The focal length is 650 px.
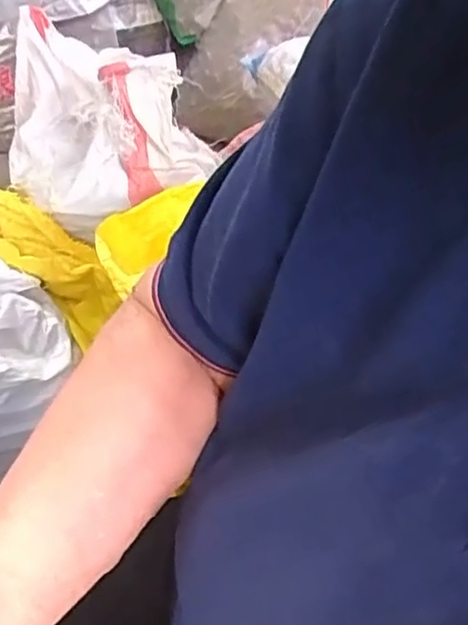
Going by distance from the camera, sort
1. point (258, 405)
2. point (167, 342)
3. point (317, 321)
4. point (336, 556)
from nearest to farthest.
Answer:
point (336, 556) → point (317, 321) → point (258, 405) → point (167, 342)

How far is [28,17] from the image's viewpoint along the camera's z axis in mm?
926

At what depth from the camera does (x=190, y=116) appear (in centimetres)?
161.6

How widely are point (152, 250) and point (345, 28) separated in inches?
23.05

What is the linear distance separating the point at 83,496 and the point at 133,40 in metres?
1.468

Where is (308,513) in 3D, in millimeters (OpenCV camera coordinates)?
(28, 76, 248)

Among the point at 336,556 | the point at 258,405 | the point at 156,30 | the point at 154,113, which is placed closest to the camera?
the point at 336,556

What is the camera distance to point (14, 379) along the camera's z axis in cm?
74.1

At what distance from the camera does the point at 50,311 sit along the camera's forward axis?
33.86 inches

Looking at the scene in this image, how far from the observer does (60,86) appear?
3.003 feet

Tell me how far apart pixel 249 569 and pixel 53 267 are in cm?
65.9

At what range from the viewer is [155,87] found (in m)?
0.841

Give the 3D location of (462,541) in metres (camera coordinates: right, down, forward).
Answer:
(0.073, 0.073, 0.211)

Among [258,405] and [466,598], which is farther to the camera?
[258,405]

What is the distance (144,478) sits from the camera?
33.2cm

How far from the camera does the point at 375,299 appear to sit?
0.798 feet

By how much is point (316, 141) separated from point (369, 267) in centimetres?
5.0

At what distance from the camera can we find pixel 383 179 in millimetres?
227

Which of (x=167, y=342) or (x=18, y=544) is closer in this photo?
(x=18, y=544)

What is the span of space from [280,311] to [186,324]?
0.071 m

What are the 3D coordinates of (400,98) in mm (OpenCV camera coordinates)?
(55, -71, 216)

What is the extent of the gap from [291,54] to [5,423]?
0.626 m

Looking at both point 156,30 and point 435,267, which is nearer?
point 435,267
